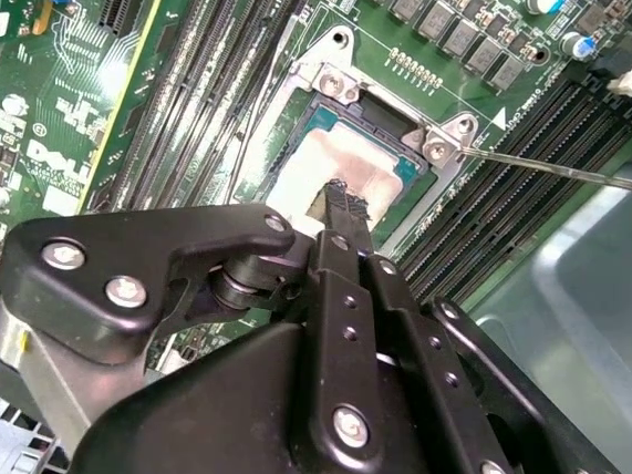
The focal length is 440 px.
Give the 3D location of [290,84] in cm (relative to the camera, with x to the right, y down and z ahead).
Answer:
(-0.9, -5.4, 15.8)

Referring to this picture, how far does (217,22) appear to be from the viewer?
0.147 metres

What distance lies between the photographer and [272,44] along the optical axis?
15.1cm

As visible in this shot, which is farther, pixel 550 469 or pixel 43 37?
pixel 43 37

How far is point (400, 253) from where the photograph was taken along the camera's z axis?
19.3 centimetres

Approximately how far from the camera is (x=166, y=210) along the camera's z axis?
9.5 centimetres

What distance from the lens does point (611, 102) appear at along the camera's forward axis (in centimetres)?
15.0

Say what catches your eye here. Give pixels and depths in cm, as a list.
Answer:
- thin metal lever (552, 168): 12.4 cm

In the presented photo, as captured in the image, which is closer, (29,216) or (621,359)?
(621,359)

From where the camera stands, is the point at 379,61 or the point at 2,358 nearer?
the point at 2,358

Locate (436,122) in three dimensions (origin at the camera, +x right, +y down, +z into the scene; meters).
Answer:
(0.045, -0.042, 0.165)

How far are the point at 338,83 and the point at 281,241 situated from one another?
0.243 feet

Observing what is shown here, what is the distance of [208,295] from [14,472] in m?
0.199

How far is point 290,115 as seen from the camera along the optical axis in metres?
0.163

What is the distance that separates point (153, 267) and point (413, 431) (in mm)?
54

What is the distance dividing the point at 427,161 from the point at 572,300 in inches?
3.04

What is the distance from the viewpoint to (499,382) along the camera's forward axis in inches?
4.05

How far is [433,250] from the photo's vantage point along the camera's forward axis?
19.2 cm
